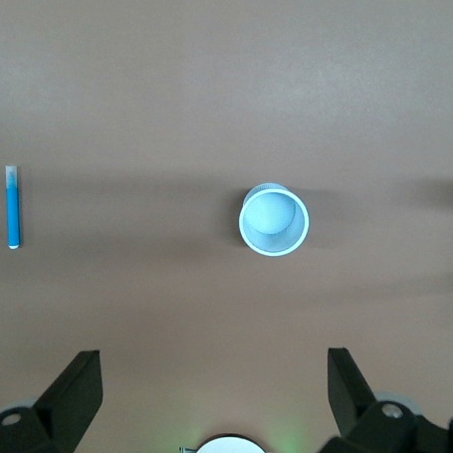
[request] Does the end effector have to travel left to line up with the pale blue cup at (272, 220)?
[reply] Nope
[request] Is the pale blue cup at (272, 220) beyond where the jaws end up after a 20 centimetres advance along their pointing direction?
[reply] Yep
